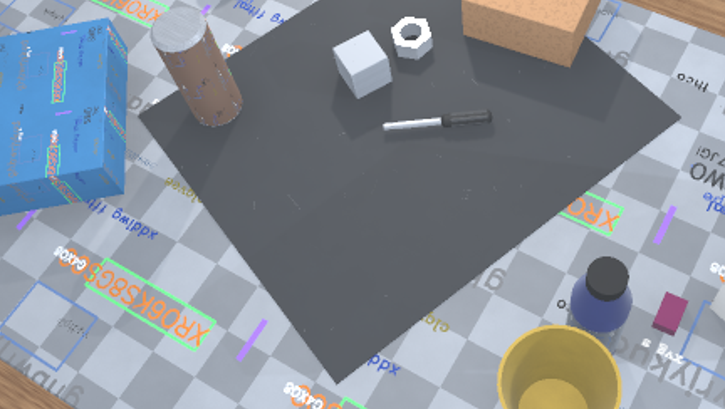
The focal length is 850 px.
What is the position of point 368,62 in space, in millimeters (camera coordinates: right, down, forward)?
(6, -143, 855)

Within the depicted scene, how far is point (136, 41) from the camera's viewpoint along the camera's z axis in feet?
3.182

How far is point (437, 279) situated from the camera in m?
0.783

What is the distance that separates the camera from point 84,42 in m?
0.905

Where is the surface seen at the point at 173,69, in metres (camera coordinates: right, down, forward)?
(-0.177, -0.128, 0.811)

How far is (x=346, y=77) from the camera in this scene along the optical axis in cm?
88.2

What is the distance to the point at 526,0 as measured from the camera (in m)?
0.843

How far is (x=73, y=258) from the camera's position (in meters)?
0.850

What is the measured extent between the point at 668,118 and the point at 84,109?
22.84 inches

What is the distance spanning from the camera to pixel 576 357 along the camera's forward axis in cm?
67.8

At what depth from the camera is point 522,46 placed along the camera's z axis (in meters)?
0.874

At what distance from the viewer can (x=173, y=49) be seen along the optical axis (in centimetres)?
78.2

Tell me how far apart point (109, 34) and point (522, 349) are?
550mm

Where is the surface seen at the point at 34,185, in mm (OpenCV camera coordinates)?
(-315, -20, 842)
